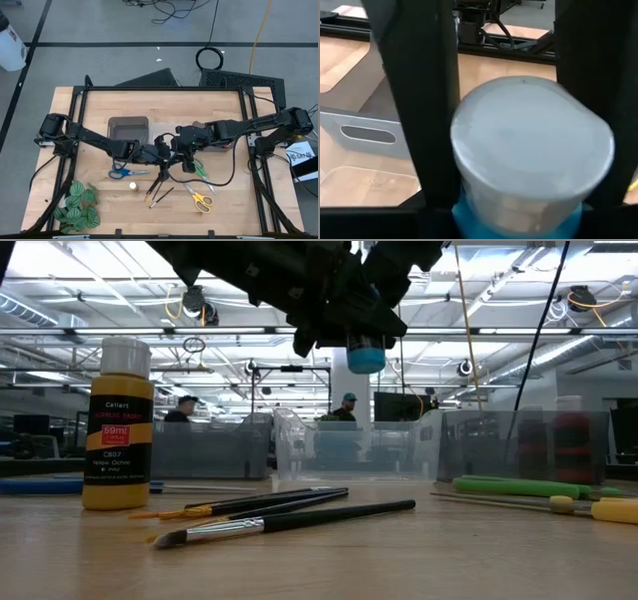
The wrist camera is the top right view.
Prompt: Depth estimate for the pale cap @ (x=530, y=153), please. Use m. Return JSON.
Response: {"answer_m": 0.040}

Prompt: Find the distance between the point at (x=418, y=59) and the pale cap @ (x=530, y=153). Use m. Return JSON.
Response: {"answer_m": 0.029}

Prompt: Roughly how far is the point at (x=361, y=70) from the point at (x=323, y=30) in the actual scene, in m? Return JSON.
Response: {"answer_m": 0.253}

